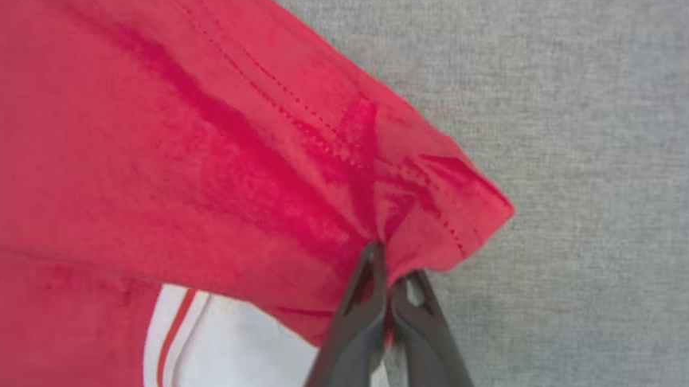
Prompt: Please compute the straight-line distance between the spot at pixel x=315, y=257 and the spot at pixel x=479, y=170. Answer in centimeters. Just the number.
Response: 6.0

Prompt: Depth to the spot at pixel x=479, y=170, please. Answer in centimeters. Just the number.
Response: 12.5

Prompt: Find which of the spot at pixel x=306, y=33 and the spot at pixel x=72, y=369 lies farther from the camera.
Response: spot at pixel x=72, y=369

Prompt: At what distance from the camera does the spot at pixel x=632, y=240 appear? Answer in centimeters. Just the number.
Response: 12.4

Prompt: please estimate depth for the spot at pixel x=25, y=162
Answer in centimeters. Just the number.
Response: 14.0

